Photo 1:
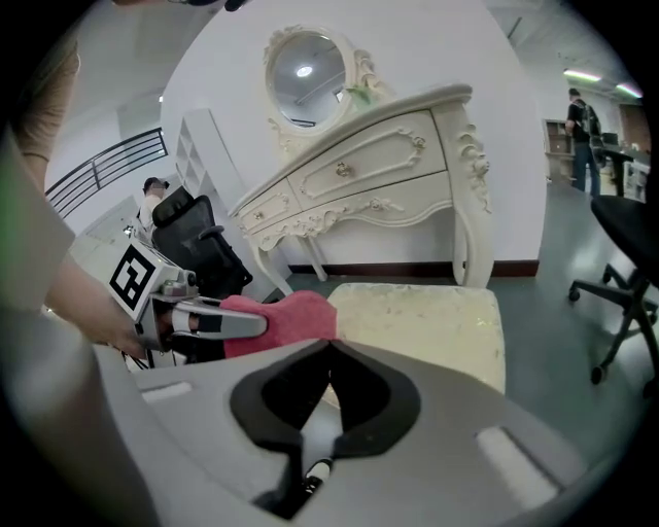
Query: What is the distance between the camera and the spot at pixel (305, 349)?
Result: The depth is 9.2 cm.
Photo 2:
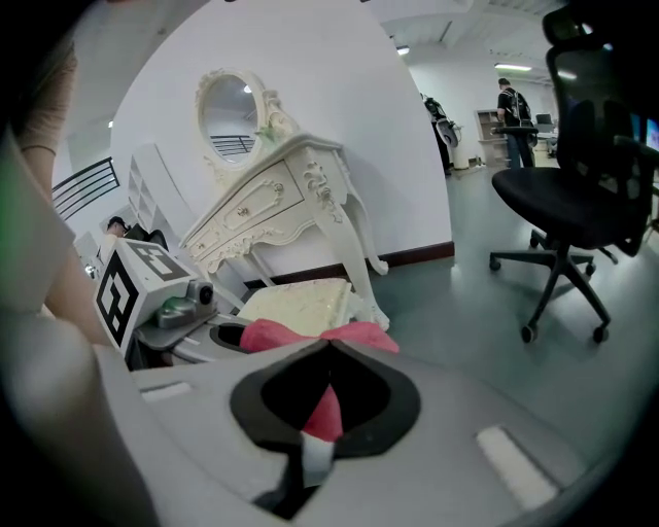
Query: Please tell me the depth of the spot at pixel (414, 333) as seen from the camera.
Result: 58.3 cm or so.
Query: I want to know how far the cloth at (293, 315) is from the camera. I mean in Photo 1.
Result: 20.1 cm, roughly.
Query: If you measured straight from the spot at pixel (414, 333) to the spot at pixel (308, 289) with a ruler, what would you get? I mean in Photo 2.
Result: Just about 51.5 cm.
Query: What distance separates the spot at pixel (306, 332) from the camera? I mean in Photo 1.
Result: I'd estimate 20.2 cm.
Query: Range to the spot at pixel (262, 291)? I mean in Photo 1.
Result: It's roughly 144.4 cm from the lens.
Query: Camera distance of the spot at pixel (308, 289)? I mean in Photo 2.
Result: 39.6 cm or so.
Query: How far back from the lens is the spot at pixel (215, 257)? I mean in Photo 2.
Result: It's 68.6 cm away.
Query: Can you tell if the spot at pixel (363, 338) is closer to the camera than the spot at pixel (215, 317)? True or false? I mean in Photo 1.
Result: false
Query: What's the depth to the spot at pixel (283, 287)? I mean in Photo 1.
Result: The depth is 95.1 cm.
